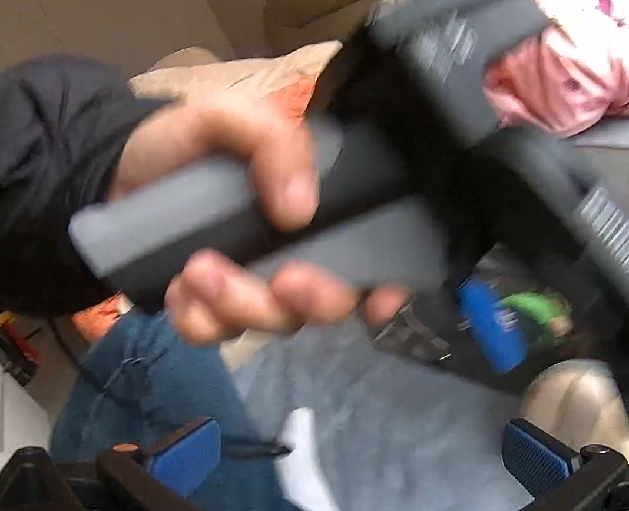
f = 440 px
distance from camera to the spot at pixel (102, 36)?
A: 280.5 cm B: 130.6 cm C: 602.2 cm
A
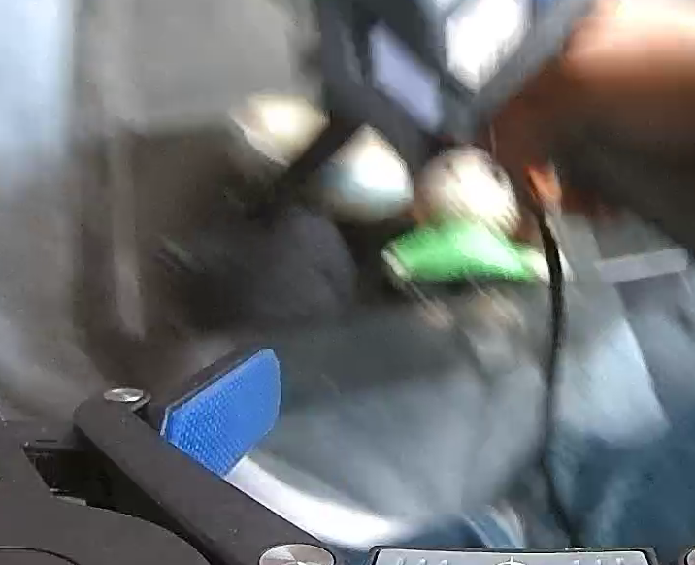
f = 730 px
distance from camera to the spot at pixel (368, 413)?
A: 25.0 cm B: 40.3 cm
B
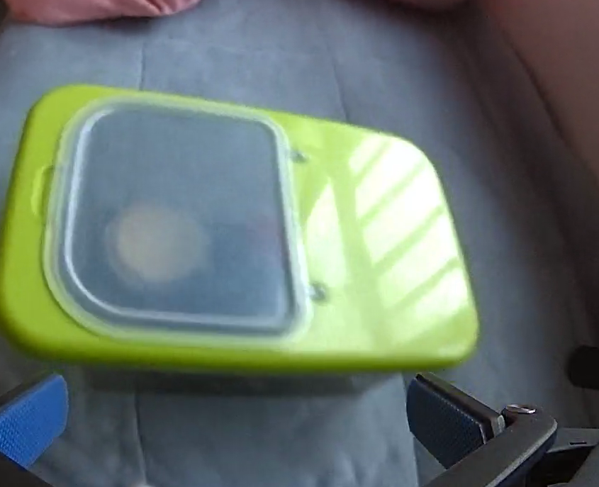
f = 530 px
distance from camera to the spot at pixel (88, 277)?
A: 136.3 cm B: 66.3 cm C: 32.3 cm D: 15.7 cm
C
